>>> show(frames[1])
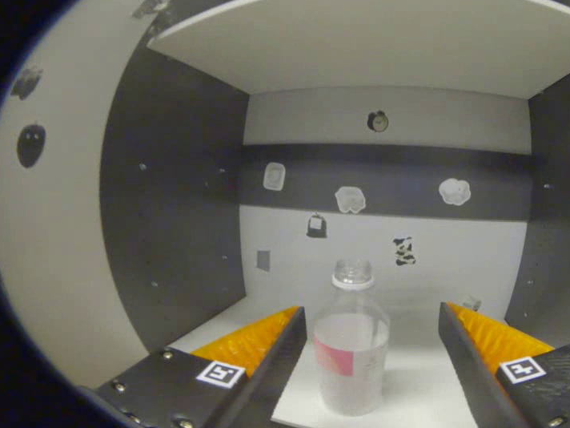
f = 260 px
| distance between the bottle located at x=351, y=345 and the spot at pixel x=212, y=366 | 10 centimeters |
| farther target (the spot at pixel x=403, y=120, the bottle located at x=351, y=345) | the spot at pixel x=403, y=120 |
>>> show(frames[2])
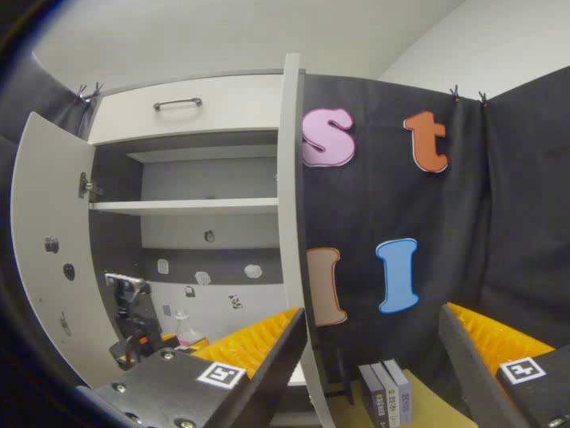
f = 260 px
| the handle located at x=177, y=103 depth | 46 centimeters |
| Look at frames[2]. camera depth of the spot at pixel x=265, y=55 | 182 centimeters |
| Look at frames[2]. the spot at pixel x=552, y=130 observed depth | 40 centimeters |
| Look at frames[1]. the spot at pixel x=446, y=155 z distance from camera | 31 centimeters |
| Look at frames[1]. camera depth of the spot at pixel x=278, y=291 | 46 centimeters |
